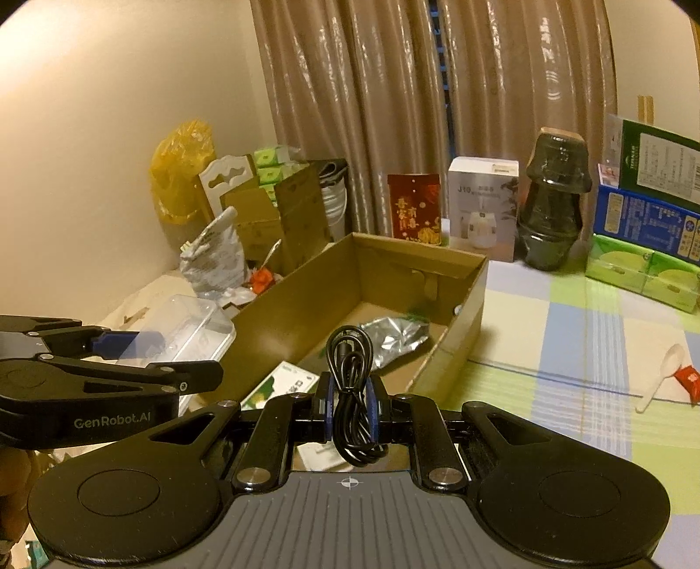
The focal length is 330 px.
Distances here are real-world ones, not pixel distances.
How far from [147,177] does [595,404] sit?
1722mm

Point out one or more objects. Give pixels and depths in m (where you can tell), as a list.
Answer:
- silver foil pouch [394,337]: 0.426 m
- coiled black cable [352,394]
- checked tablecloth [569,350]: 0.387 m
- white spoon [661,377]
- container [184,333]
- red packet [689,379]

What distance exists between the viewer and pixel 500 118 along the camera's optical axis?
1.18 m

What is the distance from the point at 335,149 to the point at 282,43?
0.75m

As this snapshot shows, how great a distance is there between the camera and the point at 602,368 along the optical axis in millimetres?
346

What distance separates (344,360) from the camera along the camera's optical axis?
136mm

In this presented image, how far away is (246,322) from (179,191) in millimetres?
1207

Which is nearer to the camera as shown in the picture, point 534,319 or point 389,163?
point 534,319

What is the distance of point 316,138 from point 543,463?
6.286ft

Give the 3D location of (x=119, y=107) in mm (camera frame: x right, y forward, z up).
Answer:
(-1031, 993, 873)

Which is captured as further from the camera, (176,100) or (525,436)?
(176,100)

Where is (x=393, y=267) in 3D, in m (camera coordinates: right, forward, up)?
(0.062, 0.471, 0.051)

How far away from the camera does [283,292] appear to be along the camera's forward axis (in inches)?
15.63

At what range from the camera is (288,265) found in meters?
1.25

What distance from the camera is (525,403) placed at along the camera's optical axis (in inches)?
13.43

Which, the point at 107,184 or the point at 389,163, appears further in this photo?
the point at 389,163

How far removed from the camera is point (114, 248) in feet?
3.92

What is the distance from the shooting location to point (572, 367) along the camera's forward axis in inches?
14.30
